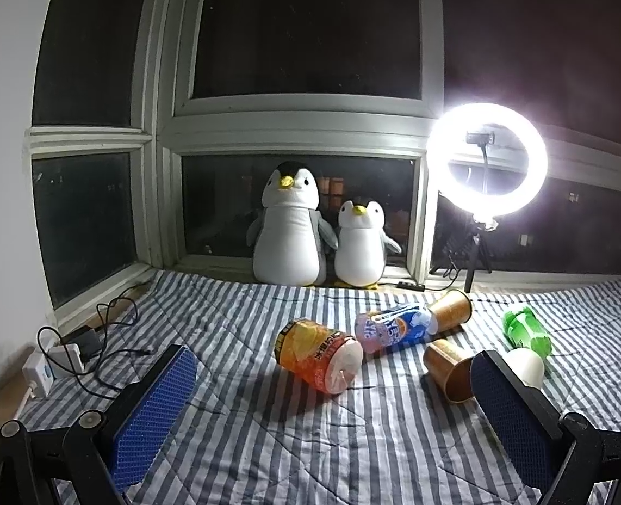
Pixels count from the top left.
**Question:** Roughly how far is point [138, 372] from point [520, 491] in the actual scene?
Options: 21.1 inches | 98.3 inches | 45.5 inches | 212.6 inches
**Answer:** 21.1 inches

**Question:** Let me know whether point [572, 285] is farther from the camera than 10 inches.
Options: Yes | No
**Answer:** Yes

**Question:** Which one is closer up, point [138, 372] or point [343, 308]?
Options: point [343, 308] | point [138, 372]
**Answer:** point [138, 372]

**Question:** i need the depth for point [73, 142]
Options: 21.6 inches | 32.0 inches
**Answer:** 21.6 inches

